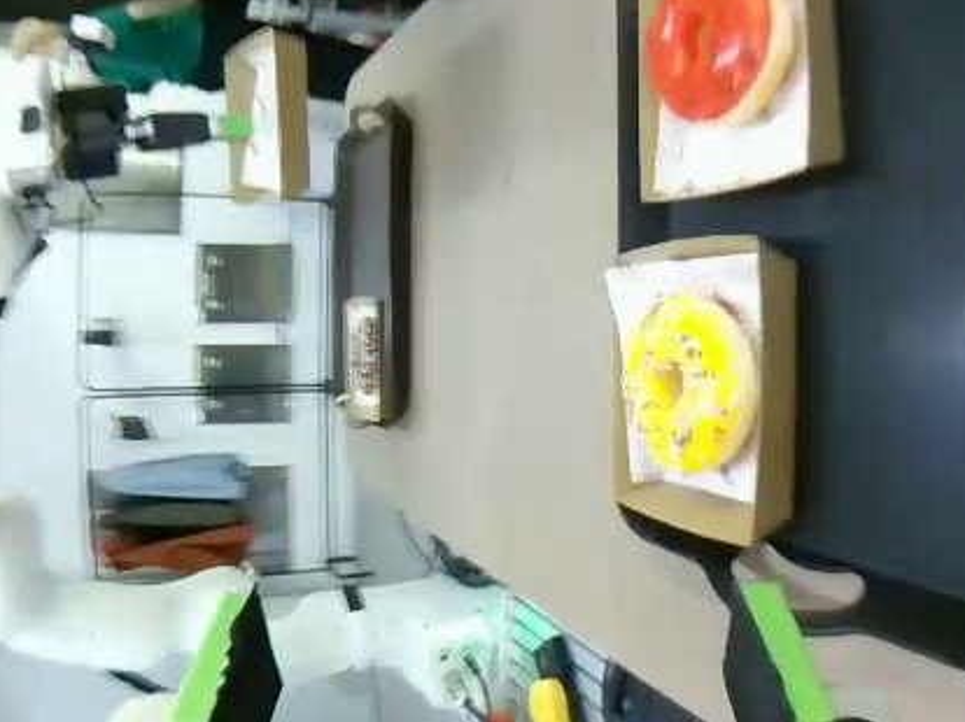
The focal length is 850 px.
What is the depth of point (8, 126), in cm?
64.4
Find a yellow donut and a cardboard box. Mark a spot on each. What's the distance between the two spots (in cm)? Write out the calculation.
Yellow donut: pixel (693, 364), depth: about 40.7 cm
Cardboard box: pixel (723, 520), depth: about 39.2 cm
Offset across the image: about 7.6 cm
Depth offset = 40.7 - 39.2 = 1.5 cm
Straight-line distance = sqrt(offset across the image^2 + depth offset^2) = sqrt(7.6^2 + 1.5^2) = 7.7 cm
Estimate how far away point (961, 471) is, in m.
0.297
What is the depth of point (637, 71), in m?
0.467
